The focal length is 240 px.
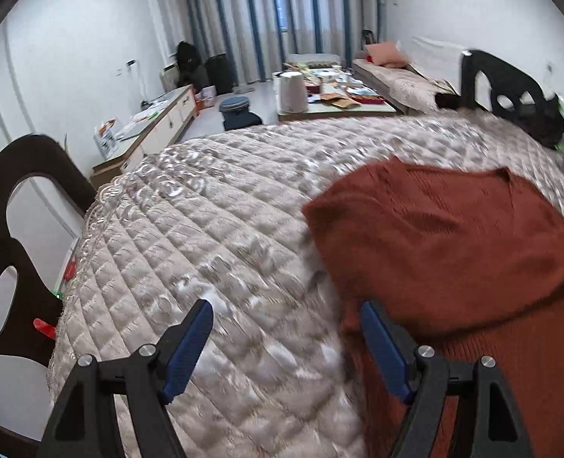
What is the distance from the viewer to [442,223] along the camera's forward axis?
0.171 meters

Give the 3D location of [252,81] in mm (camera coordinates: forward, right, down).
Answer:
(3367, -497, -2455)

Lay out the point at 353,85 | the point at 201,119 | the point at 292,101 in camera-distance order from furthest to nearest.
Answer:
the point at 201,119
the point at 353,85
the point at 292,101

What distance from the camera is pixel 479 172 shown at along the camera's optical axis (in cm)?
22.1

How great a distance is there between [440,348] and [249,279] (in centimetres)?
14.3

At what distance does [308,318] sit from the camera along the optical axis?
14.8 cm

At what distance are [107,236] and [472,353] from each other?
358mm

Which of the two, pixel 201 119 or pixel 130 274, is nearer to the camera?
pixel 130 274

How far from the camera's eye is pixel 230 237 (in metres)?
0.203

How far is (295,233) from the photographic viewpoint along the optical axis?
19.8 cm

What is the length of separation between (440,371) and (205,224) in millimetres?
213

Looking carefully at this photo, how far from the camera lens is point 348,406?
0.106m

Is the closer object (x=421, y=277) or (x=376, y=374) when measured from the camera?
(x=376, y=374)

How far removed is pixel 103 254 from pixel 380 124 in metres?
0.412

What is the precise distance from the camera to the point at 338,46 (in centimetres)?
294.3

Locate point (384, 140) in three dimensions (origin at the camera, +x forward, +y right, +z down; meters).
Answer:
(0.288, 0.140, -0.123)

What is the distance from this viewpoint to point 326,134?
0.312 meters

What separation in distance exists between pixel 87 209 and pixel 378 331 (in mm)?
343

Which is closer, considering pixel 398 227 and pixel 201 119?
pixel 398 227

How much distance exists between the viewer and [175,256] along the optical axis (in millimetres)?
195

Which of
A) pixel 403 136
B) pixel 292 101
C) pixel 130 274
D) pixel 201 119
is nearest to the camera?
pixel 130 274

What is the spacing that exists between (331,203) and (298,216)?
4.2 centimetres

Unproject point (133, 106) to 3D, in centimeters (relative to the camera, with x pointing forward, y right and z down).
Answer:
(167.0, -137.4, -114.8)
